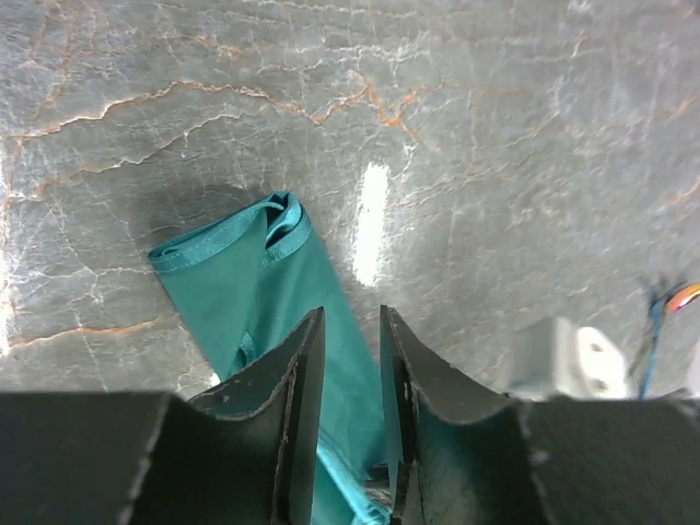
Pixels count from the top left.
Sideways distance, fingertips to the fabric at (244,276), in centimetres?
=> 5.0cm left, approximately.
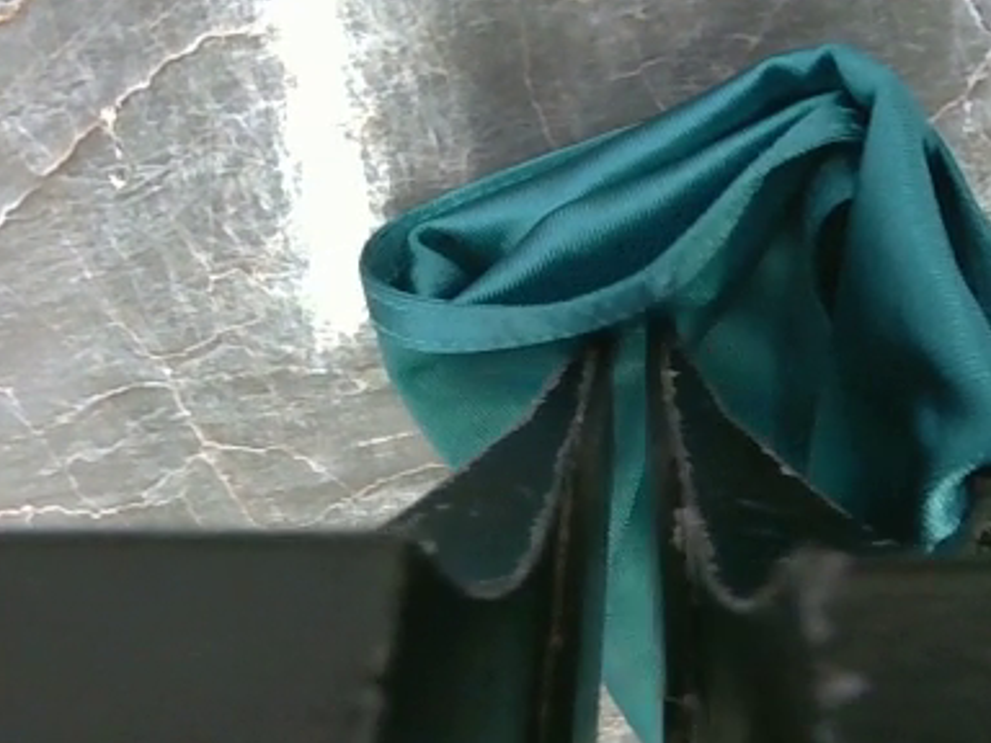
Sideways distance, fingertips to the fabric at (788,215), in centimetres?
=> 2.2cm right, approximately.
